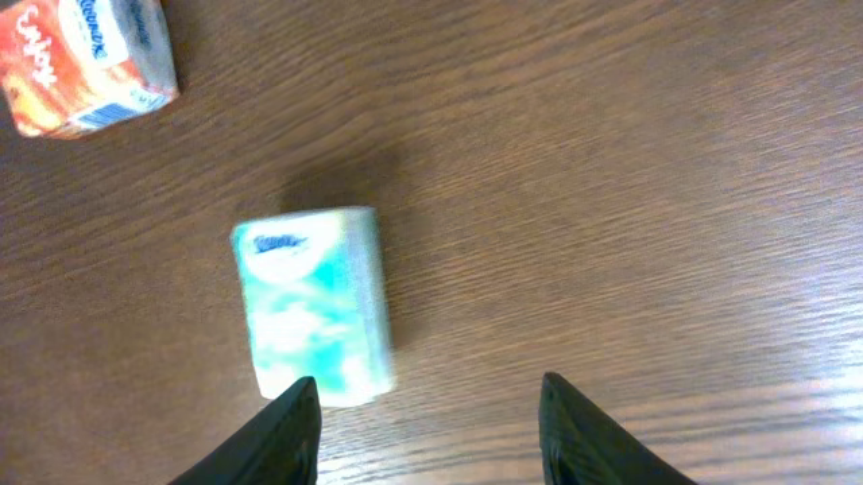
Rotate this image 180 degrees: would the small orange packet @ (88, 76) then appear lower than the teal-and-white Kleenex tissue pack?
Yes

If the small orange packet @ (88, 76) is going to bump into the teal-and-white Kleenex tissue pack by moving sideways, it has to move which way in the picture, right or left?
Right

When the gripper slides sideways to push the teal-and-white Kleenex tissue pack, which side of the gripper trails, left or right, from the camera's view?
Right

